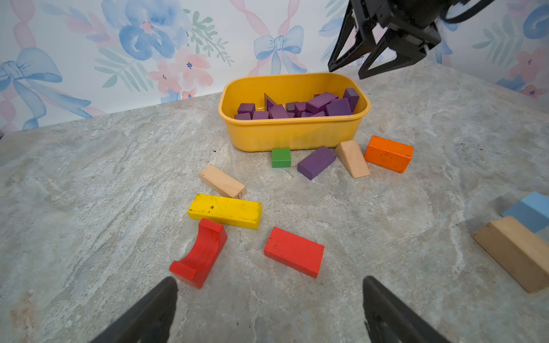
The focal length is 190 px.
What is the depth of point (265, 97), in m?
0.388
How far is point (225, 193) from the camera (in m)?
0.262
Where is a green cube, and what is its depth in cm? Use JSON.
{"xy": [281, 154], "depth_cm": 30.9}
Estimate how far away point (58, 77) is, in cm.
40.9
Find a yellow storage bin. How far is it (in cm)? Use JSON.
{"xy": [296, 133], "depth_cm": 30.0}
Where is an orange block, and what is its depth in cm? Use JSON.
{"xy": [389, 154], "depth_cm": 28.2}
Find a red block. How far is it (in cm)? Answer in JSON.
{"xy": [292, 250], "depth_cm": 20.6}
